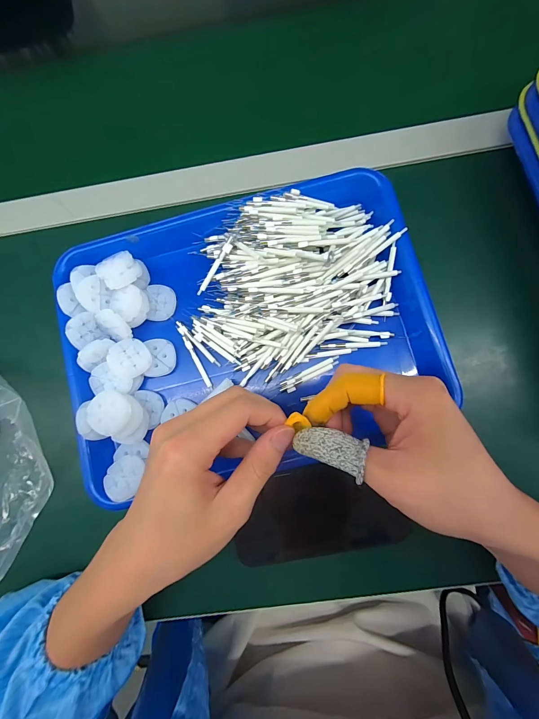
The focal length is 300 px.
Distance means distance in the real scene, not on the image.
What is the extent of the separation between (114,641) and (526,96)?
1.779 ft

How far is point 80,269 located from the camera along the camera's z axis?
271 millimetres

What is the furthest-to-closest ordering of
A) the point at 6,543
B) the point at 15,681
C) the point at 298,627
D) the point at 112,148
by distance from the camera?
1. the point at 112,148
2. the point at 298,627
3. the point at 6,543
4. the point at 15,681

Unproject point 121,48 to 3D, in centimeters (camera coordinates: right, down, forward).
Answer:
(-28.0, -58.8, 56.5)

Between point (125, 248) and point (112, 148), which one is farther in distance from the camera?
point (112, 148)

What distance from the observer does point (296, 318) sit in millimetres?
266

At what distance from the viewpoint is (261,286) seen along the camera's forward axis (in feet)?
0.83

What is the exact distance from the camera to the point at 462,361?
27.6 cm

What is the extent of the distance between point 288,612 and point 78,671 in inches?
8.70

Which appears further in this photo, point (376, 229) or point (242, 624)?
point (242, 624)

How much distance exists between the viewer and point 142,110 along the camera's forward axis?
2.089 ft

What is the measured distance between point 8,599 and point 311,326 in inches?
13.16

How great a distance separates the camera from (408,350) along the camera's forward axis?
0.28m

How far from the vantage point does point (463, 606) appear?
35.4 cm

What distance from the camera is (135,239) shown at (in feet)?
0.92

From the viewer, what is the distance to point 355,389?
181mm

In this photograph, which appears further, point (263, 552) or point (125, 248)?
point (263, 552)

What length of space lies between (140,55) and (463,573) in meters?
0.94

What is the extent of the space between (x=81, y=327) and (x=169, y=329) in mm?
75

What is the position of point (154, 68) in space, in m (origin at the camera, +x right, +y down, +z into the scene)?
(-0.235, -0.593, 0.609)

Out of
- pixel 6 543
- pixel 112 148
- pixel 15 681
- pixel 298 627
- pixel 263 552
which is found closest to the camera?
pixel 15 681

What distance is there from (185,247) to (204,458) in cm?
21.4

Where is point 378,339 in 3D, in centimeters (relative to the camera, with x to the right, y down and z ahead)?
(10.0, -1.9, 27.4)
